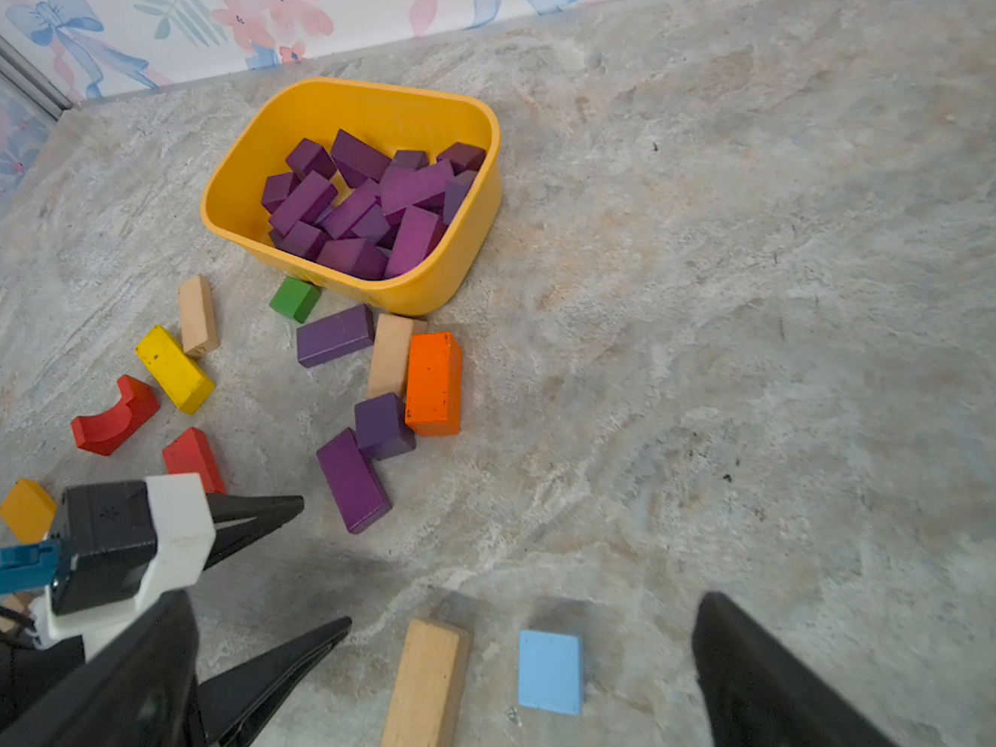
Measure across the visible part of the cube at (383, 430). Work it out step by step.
Real size ≈ 4.1 cm
Opposite edges: (373, 398), (392, 457)
Apparent size = √((392 − 373)² + (457 − 398)²) = 62 px
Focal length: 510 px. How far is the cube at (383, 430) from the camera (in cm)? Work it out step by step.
Depth = focal length × real size ÷ apparent size = 510 × 4.1 ÷ 62 = 33.7 cm
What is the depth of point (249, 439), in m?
0.420
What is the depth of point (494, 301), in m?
0.401
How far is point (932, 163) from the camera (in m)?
0.346
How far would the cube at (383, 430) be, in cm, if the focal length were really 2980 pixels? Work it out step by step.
Depth = focal length × real size ÷ apparent size = 2980 × 4.1 ÷ 62 = 197.1 cm
